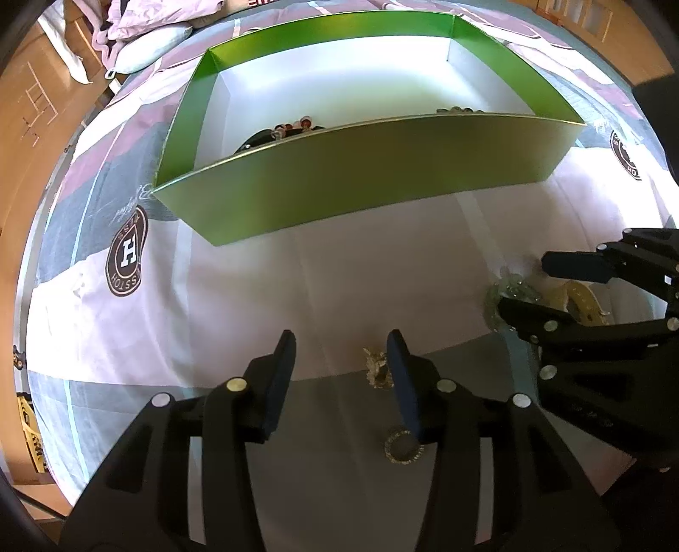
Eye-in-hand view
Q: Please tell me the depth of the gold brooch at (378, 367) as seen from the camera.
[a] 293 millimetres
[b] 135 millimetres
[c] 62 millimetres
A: [b] 135 millimetres
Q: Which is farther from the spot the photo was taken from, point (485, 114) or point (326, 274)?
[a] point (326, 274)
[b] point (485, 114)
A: [a] point (326, 274)
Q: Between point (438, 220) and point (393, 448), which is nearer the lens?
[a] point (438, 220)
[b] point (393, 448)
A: [b] point (393, 448)
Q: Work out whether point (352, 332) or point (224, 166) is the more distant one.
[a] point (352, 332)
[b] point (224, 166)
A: [a] point (352, 332)
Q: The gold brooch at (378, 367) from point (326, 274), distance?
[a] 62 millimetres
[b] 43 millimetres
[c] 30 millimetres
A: [a] 62 millimetres
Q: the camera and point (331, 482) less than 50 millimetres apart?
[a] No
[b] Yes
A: [a] No
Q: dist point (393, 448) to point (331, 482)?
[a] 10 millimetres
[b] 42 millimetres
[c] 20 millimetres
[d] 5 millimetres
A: [b] 42 millimetres
